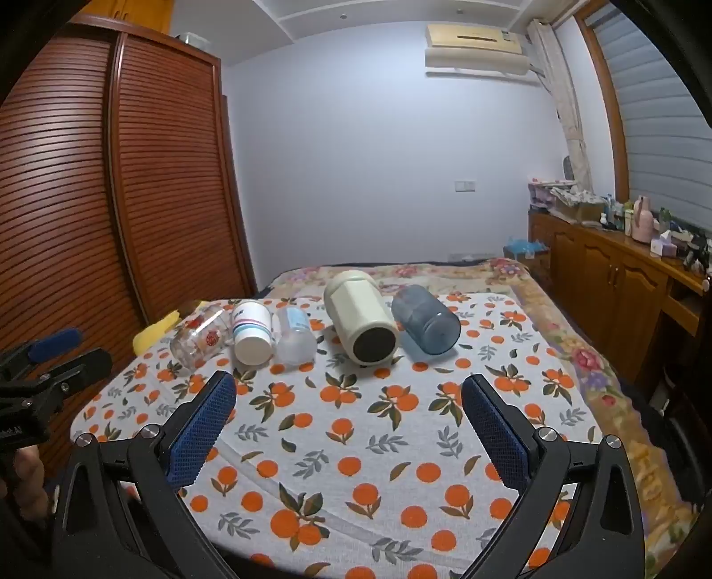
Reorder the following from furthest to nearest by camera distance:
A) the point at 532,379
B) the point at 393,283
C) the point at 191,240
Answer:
the point at 393,283 → the point at 191,240 → the point at 532,379

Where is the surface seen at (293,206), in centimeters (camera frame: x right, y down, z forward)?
(-48.2, -78.0, 229.6)

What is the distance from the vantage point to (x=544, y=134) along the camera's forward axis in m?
1.609

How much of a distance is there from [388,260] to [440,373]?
6.845 ft

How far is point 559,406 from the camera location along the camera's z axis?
0.215 meters

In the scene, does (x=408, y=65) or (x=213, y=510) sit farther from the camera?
(x=408, y=65)

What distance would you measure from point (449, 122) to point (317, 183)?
1226 mm

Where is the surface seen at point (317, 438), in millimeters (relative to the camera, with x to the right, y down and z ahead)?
(-30, 141, 244)

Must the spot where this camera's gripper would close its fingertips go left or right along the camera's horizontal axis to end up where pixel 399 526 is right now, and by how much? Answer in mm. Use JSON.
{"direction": "right", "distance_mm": 37}

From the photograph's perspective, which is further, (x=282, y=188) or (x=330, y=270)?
(x=282, y=188)

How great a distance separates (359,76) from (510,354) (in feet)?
7.785

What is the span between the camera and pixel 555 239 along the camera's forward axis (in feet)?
4.945

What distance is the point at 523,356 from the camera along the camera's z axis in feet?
1.005

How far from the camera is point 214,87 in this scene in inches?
41.14

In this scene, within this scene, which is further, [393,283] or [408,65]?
[408,65]

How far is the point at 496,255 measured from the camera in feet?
7.040

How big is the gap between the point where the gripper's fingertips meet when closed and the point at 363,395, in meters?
0.185

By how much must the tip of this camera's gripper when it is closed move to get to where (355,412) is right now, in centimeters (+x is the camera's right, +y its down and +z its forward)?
(0.6, 8.8, 14.3)

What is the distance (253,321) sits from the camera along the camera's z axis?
37.2cm

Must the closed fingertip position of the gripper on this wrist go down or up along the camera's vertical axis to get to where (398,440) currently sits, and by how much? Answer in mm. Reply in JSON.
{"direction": "down", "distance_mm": 101}

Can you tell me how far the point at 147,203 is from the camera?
0.779 m

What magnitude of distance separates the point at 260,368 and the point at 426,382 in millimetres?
223

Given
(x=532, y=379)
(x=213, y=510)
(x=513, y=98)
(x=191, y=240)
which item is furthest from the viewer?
(x=513, y=98)

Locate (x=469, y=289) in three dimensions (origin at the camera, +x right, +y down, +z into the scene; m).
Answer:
(0.552, -0.028, 1.164)

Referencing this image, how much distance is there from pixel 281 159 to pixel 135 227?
5.580 ft

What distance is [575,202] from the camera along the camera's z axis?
1.181m

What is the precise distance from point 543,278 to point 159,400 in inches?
84.99
